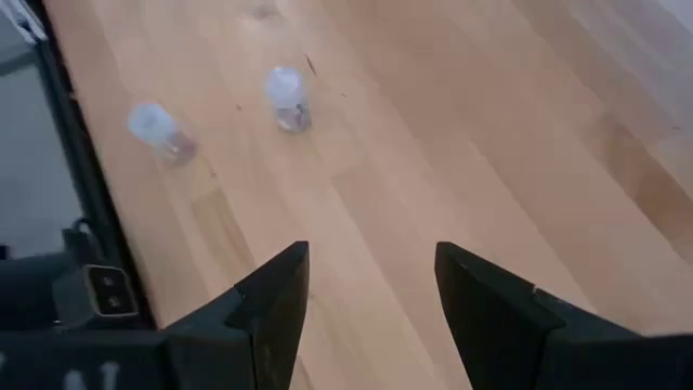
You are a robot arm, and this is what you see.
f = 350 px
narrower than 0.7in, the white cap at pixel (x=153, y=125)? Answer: no
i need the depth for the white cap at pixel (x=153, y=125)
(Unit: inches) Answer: around 11.3in
